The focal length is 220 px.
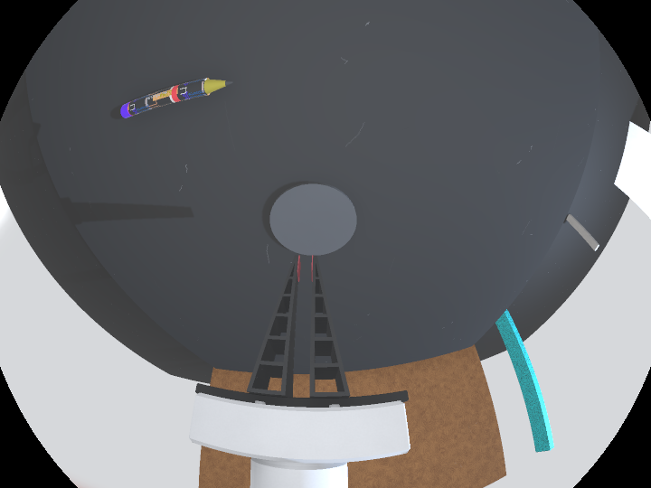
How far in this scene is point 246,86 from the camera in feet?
0.431

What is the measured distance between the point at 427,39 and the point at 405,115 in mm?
75

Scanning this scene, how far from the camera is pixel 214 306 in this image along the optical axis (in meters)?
0.326

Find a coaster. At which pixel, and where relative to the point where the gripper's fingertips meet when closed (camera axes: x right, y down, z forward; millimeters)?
(313, 219), offset (3, -38, 42)

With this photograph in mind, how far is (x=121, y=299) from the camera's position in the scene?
1.519m

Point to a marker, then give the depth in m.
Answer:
(173, 96), 0.114 m

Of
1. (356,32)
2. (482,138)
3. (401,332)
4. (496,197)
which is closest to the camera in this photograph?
(356,32)

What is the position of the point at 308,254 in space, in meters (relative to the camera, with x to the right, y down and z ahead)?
(-0.019, 0.012, 0.245)

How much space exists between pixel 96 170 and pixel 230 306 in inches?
11.59

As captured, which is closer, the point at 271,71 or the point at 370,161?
the point at 271,71

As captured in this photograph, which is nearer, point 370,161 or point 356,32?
point 356,32

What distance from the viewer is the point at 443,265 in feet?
0.896

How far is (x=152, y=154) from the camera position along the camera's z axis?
0.513 ft

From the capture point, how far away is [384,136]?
164 millimetres

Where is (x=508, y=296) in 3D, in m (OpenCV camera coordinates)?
(0.420, 0.121, 0.361)

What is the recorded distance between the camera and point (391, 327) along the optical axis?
385mm

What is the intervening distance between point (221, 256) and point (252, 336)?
0.757 feet

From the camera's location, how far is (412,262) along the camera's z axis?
0.873 ft

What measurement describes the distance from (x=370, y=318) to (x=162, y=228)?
34.8cm
